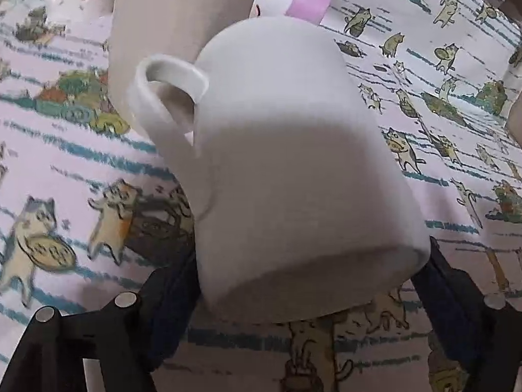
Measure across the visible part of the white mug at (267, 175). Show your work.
Actual span: about 6.7 cm
Endpoints: (190, 205), (380, 132)
Span in pixels = sqrt((380 - 190)^2 + (205 - 132)^2) = 204 px
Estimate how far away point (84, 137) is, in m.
0.139
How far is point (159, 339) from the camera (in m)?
0.062
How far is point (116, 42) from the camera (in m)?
0.135
